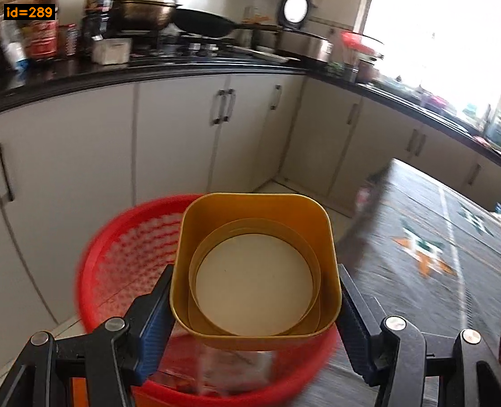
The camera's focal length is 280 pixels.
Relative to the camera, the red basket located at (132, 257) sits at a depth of 24.5 cm.
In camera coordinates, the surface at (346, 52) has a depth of 156.0 cm.
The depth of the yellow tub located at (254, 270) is 11.5 cm.
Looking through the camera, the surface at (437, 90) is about 151.0 cm away.
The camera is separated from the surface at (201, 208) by 12.0 cm.
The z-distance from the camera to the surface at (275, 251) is 12.1 cm.
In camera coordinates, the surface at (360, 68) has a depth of 152.1 cm.
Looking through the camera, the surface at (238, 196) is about 12.0 cm away.
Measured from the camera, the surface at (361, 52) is 151.5 cm away.
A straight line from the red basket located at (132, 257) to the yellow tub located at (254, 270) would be 17.5 cm long.
